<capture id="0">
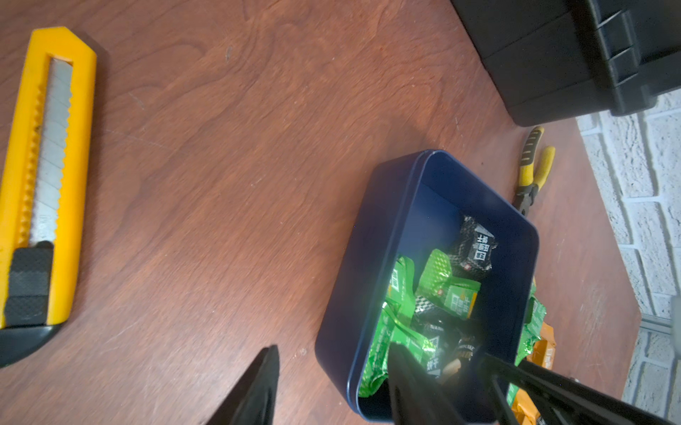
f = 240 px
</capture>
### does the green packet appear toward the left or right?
right

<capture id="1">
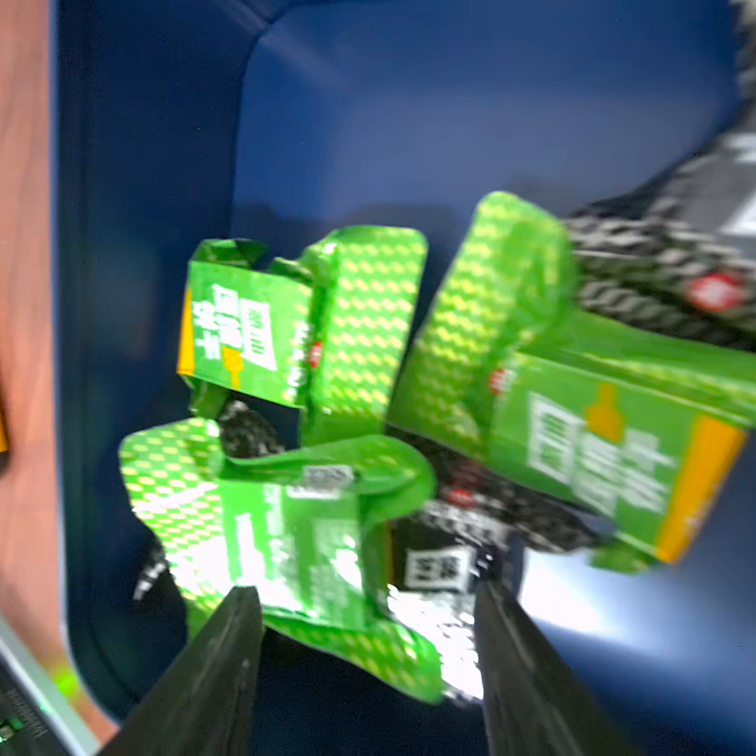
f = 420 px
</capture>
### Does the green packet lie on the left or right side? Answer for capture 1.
right

